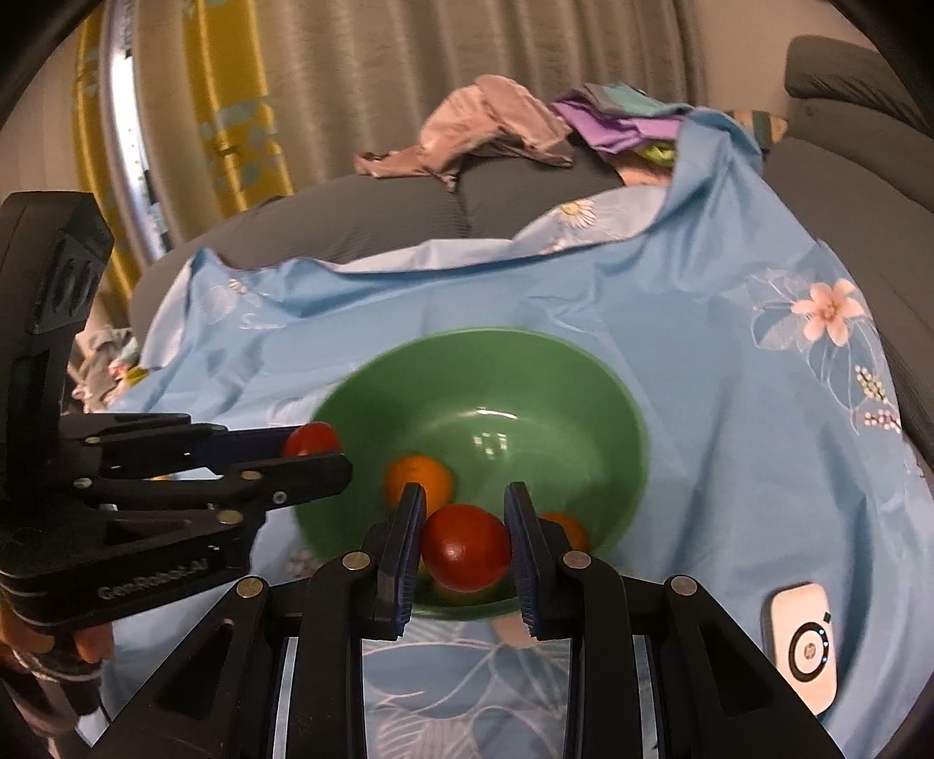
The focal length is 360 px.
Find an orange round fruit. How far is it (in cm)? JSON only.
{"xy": [423, 470], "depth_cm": 23.1}
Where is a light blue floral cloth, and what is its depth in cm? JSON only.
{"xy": [737, 330], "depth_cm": 35.4}
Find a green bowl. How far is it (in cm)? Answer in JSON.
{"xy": [504, 407], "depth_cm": 28.6}
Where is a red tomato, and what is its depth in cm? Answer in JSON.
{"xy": [465, 544], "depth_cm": 10.1}
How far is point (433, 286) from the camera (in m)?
0.532
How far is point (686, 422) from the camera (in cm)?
26.8
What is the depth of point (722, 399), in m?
0.270
